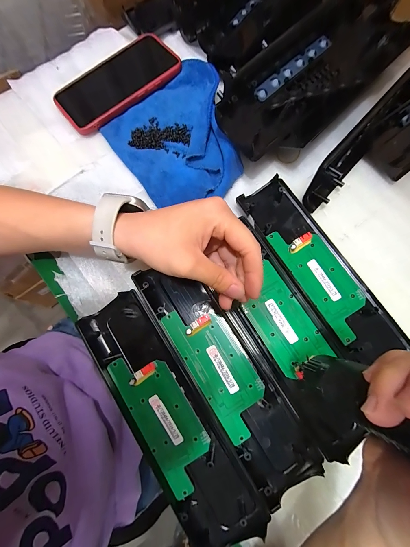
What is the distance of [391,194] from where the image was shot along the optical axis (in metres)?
0.31

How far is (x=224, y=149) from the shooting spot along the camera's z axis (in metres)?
0.29

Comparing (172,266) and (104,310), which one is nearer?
(172,266)

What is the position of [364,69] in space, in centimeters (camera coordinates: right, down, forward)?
(18.1, -23.0, 30.2)

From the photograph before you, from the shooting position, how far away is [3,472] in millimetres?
182

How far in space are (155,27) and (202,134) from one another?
0.658 feet

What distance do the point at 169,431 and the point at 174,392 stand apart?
35 millimetres

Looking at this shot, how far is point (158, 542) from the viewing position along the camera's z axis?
2.763 feet

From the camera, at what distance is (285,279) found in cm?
27.1

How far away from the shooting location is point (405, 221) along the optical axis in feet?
1.00

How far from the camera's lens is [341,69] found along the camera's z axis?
0.31m

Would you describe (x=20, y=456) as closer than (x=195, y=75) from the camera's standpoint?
Yes

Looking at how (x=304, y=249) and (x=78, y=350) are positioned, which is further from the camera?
(x=78, y=350)

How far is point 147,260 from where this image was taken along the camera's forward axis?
0.646ft

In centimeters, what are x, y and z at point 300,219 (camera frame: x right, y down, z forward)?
(11.1, -6.1, 29.9)

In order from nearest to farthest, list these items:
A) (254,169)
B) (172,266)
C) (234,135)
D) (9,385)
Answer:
1. (172,266)
2. (9,385)
3. (234,135)
4. (254,169)

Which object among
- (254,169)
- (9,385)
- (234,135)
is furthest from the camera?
(254,169)

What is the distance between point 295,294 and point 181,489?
21.6 cm

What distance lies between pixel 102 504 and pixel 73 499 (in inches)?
2.08

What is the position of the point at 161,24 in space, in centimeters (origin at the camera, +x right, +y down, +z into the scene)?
(-6.3, -35.3, 37.3)

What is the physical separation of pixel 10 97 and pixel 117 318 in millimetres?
337

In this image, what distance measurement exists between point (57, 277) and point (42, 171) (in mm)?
139

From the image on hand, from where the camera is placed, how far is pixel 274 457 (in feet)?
0.76
